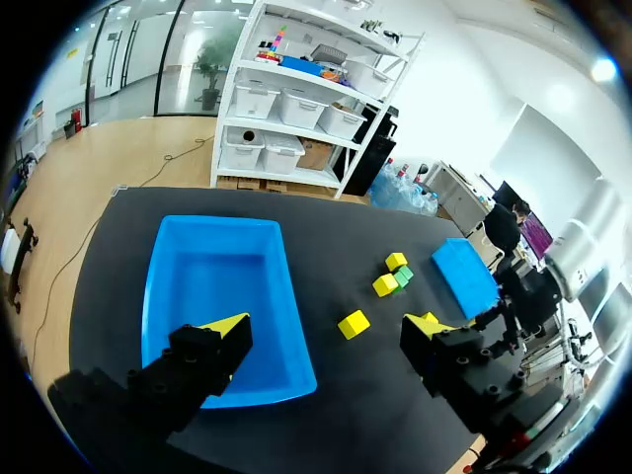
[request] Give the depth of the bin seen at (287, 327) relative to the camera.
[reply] 216 mm
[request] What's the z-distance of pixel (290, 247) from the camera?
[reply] 364 mm
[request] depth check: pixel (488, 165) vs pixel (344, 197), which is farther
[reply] pixel (488, 165)
